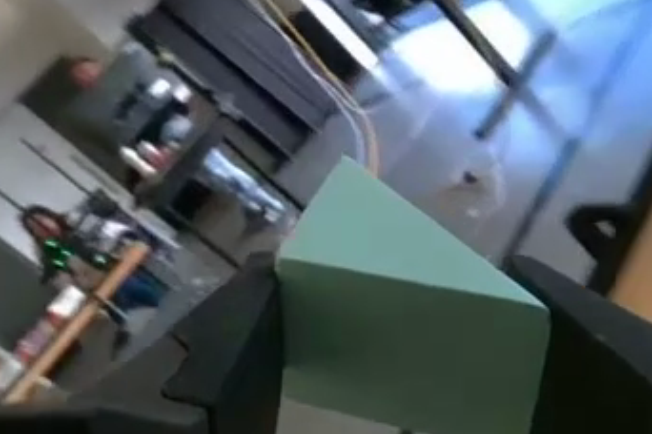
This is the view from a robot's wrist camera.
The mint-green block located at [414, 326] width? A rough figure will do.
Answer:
I'd estimate 4 centimetres.
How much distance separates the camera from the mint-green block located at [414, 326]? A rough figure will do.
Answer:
It's roughly 9 centimetres from the lens.
